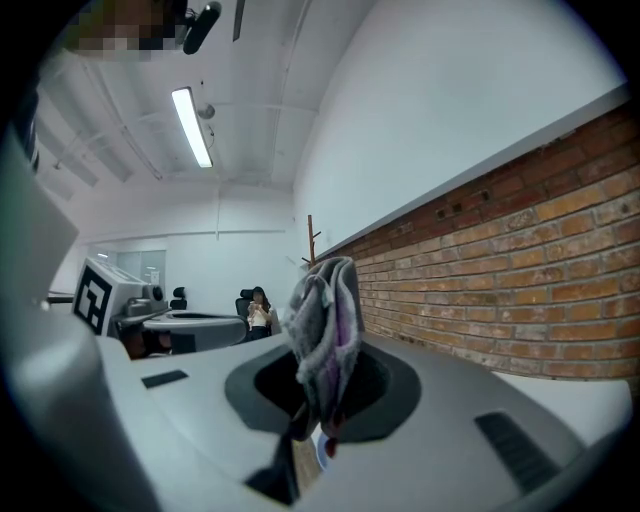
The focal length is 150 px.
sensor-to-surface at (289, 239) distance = 2.83 meters.
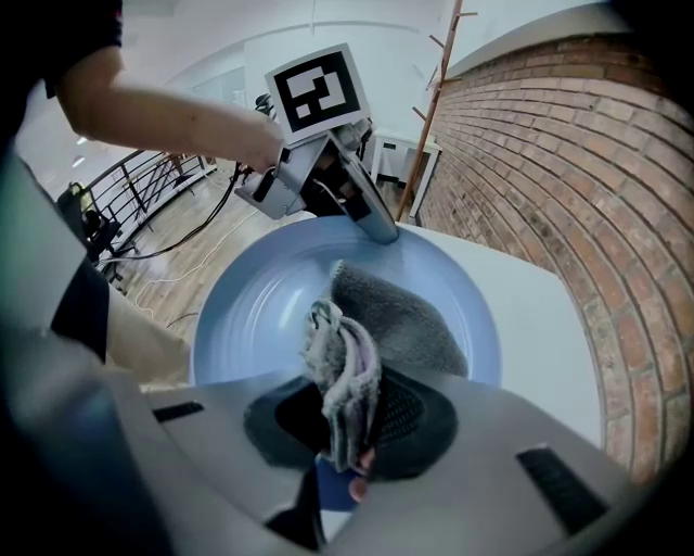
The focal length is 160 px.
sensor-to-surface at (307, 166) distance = 0.11 meters.
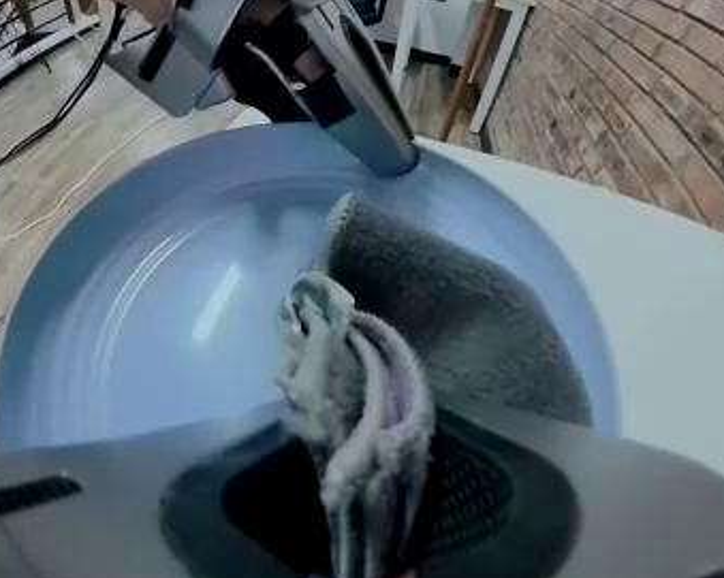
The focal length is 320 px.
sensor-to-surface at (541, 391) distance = 0.11 meters.
